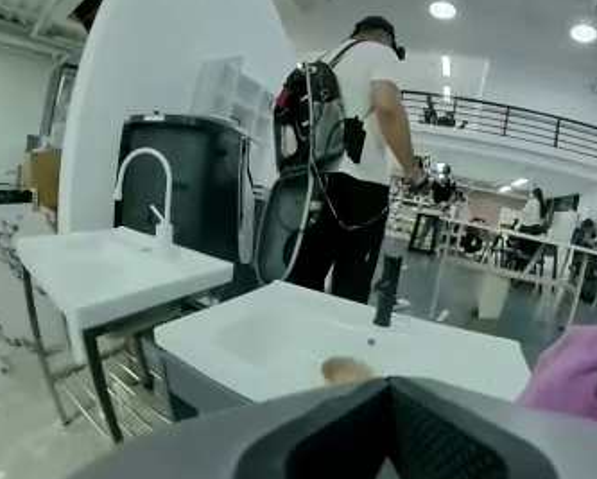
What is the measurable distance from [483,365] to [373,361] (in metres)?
0.217

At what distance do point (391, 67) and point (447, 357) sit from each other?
1016 millimetres

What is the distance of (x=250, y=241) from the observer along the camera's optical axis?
5.311 ft

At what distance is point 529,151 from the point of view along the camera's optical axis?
12.265 feet

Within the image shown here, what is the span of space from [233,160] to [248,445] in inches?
54.69

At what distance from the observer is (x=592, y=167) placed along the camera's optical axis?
3.076 m

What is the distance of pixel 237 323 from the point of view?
543 millimetres

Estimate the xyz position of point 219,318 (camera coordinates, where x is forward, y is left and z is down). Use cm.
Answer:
(55.3, 16.3, 15.7)

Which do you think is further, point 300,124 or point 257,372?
point 300,124

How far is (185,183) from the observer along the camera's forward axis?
46.43 inches

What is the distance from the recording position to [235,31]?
2.239 meters

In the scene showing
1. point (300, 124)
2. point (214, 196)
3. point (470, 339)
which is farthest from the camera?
point (214, 196)

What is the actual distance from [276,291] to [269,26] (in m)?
3.091

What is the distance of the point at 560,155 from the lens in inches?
134.28

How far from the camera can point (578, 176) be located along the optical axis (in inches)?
135.18

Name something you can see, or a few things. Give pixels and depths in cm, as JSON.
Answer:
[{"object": "bowl", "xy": [341, 370], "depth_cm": 44.2}]

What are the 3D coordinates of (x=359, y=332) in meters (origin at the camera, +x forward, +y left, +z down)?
(0.540, -0.121, 0.198)

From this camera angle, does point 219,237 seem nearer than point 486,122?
Yes
